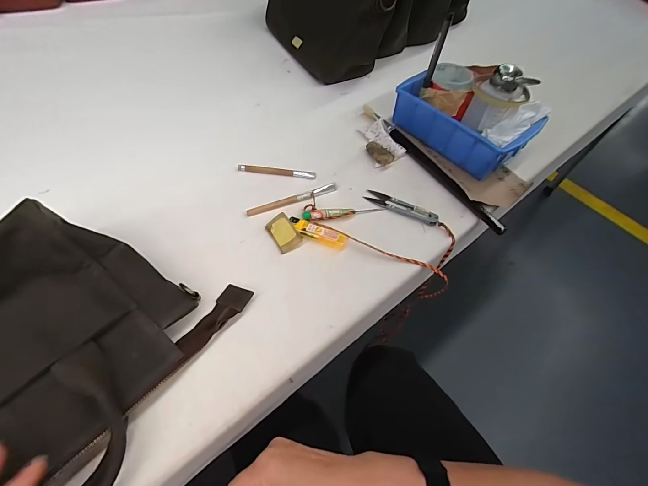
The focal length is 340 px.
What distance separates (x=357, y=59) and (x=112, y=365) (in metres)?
0.579

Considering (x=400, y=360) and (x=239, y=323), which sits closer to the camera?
(x=239, y=323)

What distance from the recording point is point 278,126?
549mm

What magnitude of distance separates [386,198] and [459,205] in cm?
10.0

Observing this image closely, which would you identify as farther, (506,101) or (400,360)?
(400,360)

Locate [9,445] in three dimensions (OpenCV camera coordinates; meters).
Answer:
(-0.240, 0.154, 0.257)

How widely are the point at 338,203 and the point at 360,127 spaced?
0.550 ft

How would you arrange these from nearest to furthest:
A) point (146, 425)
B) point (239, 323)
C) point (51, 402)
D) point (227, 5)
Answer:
point (51, 402)
point (146, 425)
point (239, 323)
point (227, 5)

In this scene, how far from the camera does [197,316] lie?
356mm

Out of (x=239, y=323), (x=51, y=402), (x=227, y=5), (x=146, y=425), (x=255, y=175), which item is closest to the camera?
(x=51, y=402)

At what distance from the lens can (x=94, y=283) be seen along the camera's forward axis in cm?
31.6

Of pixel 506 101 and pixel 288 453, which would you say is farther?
pixel 506 101

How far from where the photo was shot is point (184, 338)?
33.5 centimetres

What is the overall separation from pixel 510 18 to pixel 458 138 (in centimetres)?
101.3

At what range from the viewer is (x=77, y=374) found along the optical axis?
0.913ft

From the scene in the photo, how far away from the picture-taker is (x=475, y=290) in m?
1.559

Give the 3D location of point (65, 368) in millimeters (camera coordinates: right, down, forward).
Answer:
(-214, 104, 279)

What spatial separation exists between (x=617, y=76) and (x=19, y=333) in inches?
38.65

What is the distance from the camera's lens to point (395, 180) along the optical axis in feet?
1.630

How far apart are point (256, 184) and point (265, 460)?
329 millimetres

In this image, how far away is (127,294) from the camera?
324mm

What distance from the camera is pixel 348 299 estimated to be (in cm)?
39.3

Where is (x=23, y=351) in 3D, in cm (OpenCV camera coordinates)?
(-24.8, 9.0, 27.8)
